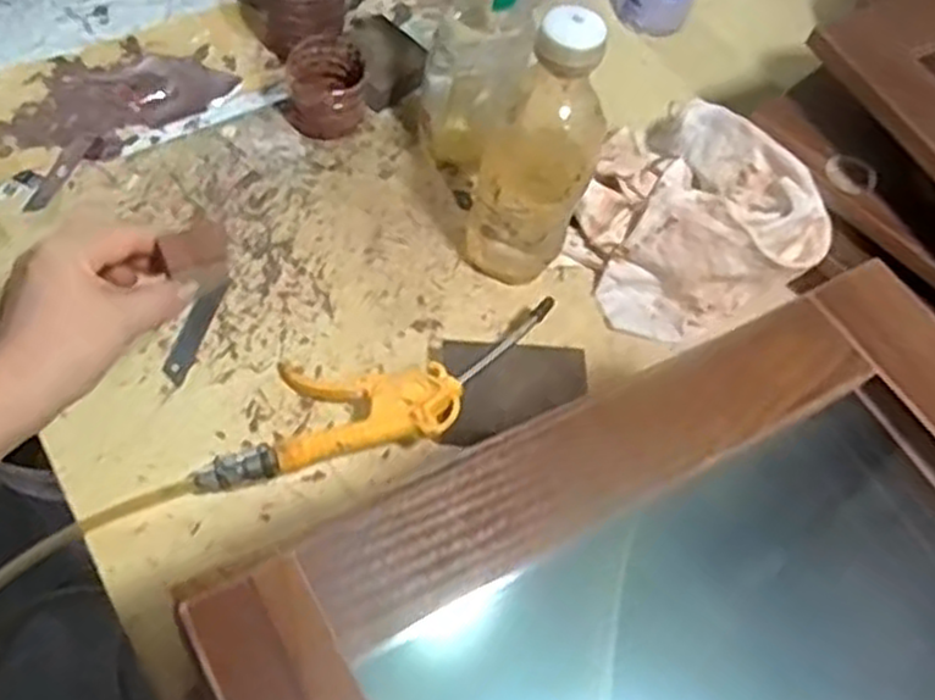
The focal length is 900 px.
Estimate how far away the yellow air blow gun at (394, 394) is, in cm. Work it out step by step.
Opposite edges: (191, 488), (552, 299)
True size ≈ 27.0 cm
Apparent size = √((552 - 191)² + (488 - 299)²) = 407 px
Depth = focal length × true size / apparent size = 900 × 27.0 / 407 = 59.7 cm
